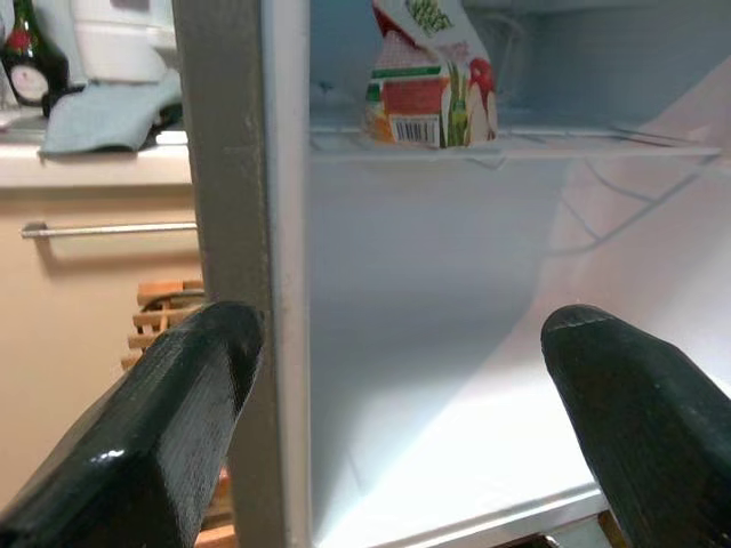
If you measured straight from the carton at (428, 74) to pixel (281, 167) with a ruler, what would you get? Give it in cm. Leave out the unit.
14

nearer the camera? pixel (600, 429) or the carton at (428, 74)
pixel (600, 429)

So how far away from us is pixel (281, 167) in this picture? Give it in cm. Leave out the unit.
14

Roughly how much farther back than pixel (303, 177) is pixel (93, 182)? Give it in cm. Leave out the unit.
35

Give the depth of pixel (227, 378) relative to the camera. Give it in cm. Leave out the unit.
8

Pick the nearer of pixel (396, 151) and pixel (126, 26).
pixel (396, 151)

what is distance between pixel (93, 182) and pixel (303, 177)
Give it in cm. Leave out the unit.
44

